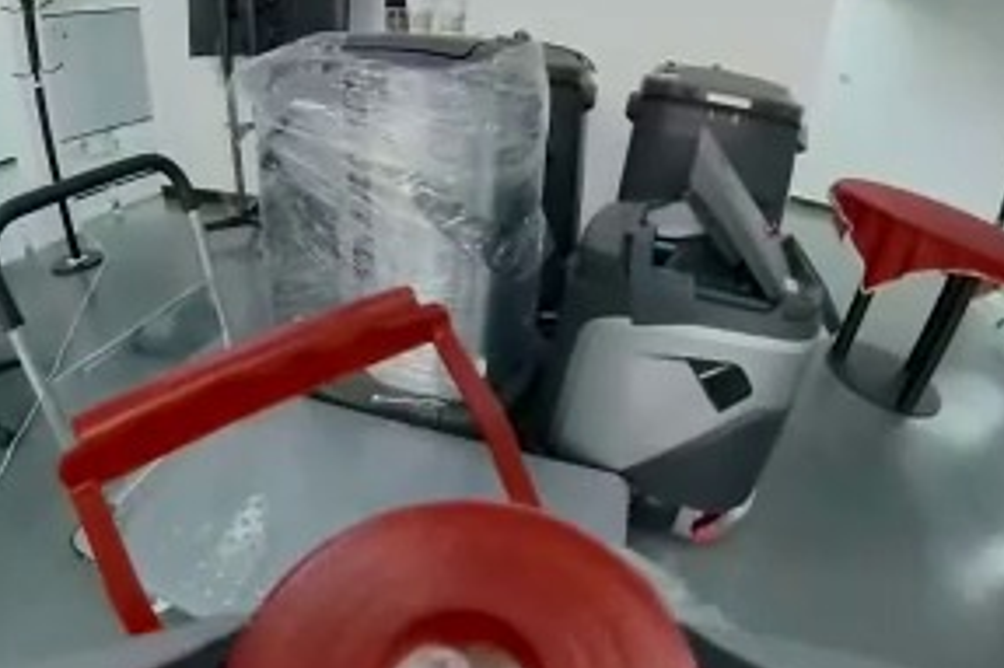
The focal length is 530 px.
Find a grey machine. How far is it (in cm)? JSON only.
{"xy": [694, 313], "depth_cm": 97.3}
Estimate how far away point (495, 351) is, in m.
1.321
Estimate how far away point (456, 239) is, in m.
1.147
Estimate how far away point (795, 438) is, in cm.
166.0
